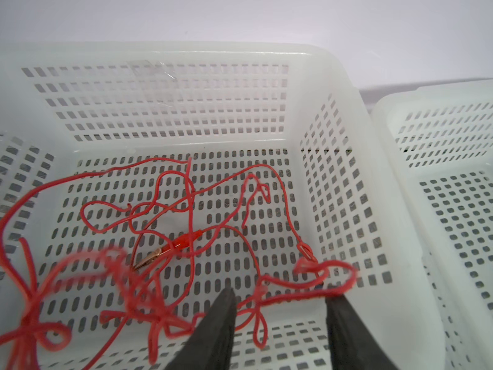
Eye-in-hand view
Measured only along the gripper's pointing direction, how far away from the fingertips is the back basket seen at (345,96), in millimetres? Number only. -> 134
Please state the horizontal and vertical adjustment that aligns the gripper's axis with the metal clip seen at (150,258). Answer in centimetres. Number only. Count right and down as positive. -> -12.2, 6.5
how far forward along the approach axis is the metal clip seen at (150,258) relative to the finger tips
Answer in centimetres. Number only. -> 9.1
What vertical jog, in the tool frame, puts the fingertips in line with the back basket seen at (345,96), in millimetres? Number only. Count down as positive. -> -69
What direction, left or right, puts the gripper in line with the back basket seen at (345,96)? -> right
